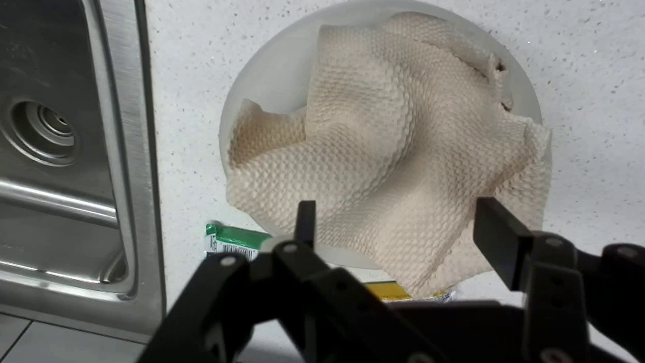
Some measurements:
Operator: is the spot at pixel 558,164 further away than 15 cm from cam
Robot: Yes.
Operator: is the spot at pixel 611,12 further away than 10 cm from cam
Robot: Yes.
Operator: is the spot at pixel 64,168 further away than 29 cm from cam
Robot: Yes.
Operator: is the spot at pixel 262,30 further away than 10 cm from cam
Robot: Yes.
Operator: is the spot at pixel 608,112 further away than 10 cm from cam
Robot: Yes.
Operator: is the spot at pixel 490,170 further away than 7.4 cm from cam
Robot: Yes.
